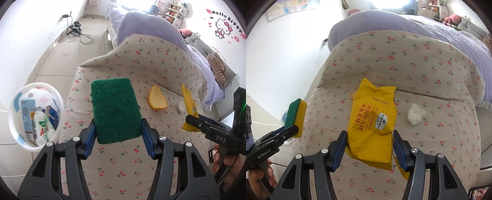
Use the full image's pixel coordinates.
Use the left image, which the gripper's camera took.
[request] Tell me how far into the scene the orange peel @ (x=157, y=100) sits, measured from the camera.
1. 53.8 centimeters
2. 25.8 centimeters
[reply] 2
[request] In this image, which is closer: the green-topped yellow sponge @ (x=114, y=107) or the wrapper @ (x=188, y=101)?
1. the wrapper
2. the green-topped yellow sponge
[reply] 2
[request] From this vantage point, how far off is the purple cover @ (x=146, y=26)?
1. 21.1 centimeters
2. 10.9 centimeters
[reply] 1
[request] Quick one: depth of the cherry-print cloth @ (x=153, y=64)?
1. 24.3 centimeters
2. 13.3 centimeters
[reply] 1
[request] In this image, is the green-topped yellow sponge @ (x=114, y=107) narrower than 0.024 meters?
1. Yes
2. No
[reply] 2
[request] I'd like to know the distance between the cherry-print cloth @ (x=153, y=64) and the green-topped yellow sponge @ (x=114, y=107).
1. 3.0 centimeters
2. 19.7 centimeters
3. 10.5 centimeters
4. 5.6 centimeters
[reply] 2
